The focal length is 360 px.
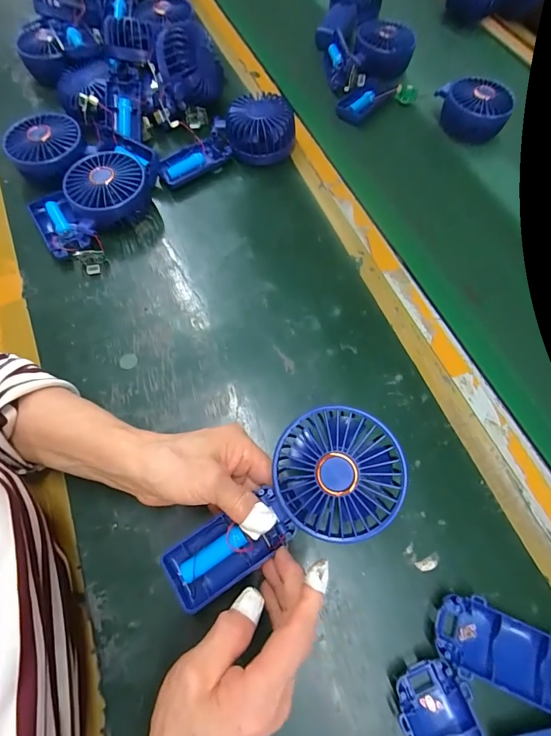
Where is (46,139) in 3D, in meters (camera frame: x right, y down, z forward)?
(-0.264, -0.264, 0.421)

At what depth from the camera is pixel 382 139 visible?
51.6 cm

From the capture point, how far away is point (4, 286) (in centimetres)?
39.0

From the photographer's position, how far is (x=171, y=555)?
258mm

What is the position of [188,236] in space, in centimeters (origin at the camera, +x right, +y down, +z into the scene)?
(-10.2, -15.4, 42.7)

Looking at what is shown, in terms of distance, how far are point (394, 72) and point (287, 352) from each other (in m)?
0.493

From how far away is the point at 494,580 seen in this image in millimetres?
289

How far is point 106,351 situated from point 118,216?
156mm

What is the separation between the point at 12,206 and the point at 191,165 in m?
0.217

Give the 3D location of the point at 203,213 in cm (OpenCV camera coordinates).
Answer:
(-8.8, -18.7, 44.2)

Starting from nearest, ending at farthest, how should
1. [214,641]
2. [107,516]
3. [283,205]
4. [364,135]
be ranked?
[214,641]
[107,516]
[283,205]
[364,135]

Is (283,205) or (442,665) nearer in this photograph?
(442,665)

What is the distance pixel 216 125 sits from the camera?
18.14 inches

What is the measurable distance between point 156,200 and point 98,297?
152 mm

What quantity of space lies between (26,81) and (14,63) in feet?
0.106

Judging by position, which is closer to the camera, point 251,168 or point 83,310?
point 83,310

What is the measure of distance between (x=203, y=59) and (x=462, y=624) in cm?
67.3

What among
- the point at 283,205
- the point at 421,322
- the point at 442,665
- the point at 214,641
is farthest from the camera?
the point at 283,205

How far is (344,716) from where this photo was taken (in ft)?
0.829

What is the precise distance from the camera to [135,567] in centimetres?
28.6

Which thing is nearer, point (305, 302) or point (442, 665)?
point (442, 665)

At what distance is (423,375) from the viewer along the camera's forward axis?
0.351 meters

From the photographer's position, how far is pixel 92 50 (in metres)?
0.469
